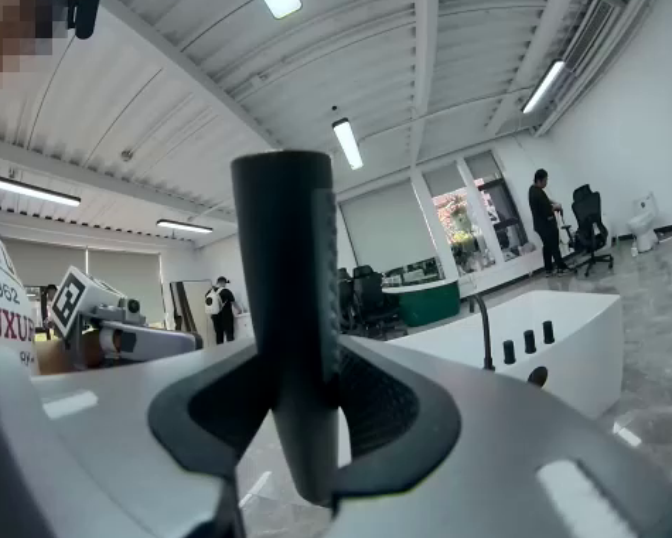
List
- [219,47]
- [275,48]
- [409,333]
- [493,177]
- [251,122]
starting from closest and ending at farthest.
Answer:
1. [219,47]
2. [275,48]
3. [251,122]
4. [409,333]
5. [493,177]

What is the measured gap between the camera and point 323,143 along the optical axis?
2607 mm

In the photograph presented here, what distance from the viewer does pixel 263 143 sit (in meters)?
1.998

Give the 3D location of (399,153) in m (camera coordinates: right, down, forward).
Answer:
(1.179, -1.997, 3.396)

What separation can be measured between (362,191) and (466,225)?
6.904 feet

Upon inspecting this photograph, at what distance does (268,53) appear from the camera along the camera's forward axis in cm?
109.5

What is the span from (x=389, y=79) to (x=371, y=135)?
0.738 meters

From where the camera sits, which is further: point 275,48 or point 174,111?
point 174,111

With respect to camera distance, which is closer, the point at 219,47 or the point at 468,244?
the point at 219,47

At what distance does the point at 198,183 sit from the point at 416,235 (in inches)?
152.77

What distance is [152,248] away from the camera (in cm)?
381.8

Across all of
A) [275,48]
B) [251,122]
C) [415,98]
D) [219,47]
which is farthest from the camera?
[415,98]

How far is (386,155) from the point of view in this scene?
3.375 m

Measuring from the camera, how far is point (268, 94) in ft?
4.967

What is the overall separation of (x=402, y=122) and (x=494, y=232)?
2.627 metres

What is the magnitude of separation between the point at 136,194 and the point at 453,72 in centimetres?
434.7

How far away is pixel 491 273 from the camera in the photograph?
353.5 cm

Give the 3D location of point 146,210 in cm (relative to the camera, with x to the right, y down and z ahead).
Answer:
(-321.3, -89.9, 269.5)

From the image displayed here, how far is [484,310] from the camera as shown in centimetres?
75.1

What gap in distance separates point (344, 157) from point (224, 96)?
7.146ft

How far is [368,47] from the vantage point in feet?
4.170

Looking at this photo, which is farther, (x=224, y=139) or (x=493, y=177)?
(x=493, y=177)

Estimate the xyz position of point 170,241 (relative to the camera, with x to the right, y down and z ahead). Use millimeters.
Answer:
(-3986, -552, 4223)
